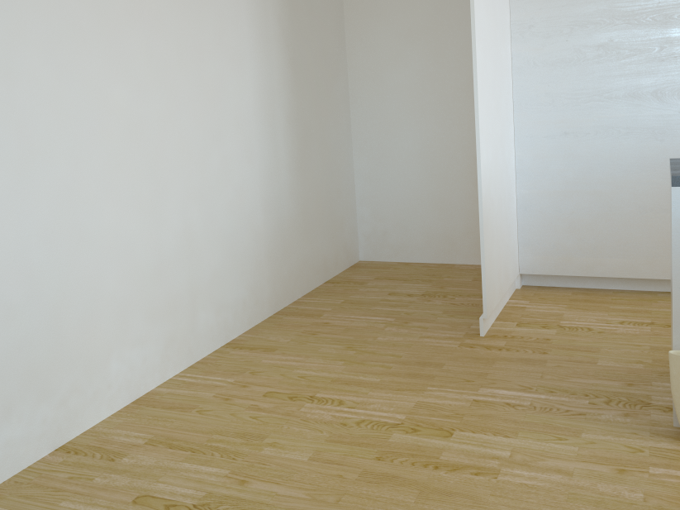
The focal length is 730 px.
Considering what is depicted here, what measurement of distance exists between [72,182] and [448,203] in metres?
3.16

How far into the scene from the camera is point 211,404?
3301 mm

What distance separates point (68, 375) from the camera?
301 cm

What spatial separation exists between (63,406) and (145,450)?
0.40 meters

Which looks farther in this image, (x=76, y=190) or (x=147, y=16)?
(x=147, y=16)

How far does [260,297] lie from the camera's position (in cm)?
444

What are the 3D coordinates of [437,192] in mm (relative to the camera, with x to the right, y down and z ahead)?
(733, -473, 5493)

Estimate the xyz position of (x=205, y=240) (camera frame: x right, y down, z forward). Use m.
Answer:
(-0.71, -0.08, 3.87)

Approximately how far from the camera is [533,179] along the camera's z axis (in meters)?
4.60

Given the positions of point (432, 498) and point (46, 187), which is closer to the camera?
point (432, 498)

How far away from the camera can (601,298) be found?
4474 mm

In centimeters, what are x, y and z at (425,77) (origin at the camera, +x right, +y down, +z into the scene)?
(64, -131, 533)

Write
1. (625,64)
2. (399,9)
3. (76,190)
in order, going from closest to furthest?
(76,190), (625,64), (399,9)

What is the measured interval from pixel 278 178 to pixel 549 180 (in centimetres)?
170

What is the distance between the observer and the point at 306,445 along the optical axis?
2.87 metres

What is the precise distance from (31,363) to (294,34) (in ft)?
9.20

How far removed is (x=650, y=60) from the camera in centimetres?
418

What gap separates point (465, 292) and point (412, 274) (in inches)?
24.0

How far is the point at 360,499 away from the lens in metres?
2.48

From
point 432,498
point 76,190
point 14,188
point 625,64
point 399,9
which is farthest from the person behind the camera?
point 399,9

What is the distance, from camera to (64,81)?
290 centimetres

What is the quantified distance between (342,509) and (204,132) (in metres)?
2.14
